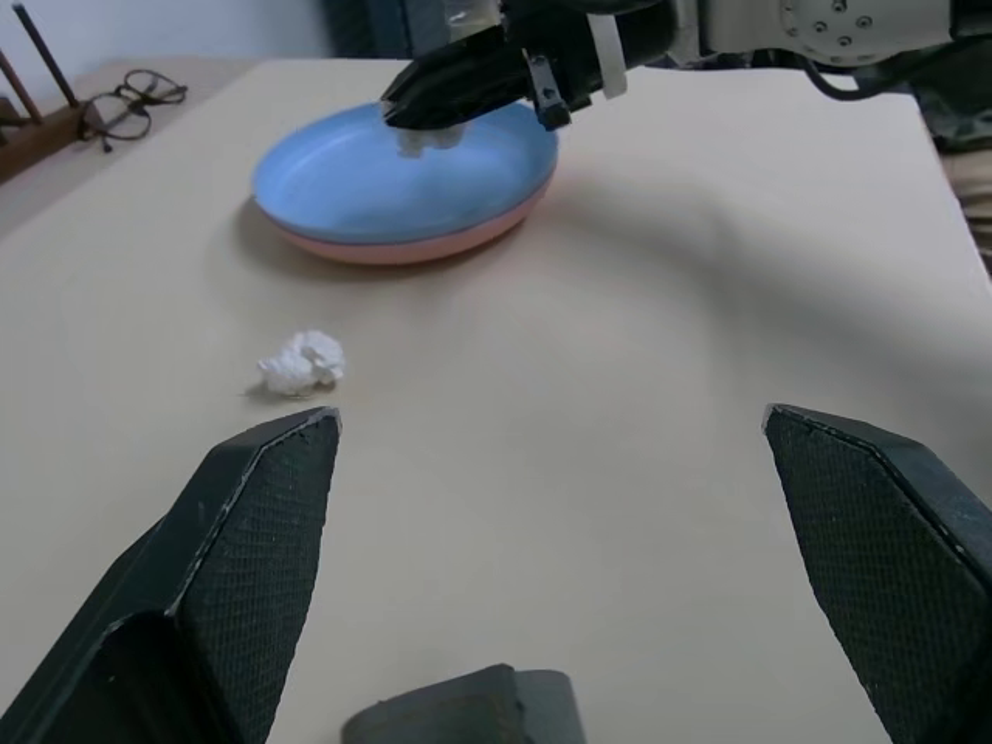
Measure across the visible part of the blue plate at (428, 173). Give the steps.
True size ~ 18.7 cm
Opposite edges: (254, 173), (549, 173)
Size in the image = 549 - 254 = 295 px
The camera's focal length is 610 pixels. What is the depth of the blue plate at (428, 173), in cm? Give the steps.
Distance = focal length * true size / size in the image = 610 * 18.7 / 295 = 38.7 cm
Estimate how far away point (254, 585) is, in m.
0.069
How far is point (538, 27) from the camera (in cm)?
28.2
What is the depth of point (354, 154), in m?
0.440
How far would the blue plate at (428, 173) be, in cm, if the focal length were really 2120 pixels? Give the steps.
Distance = focal length * true size / size in the image = 2120 * 18.7 / 295 = 134.4 cm
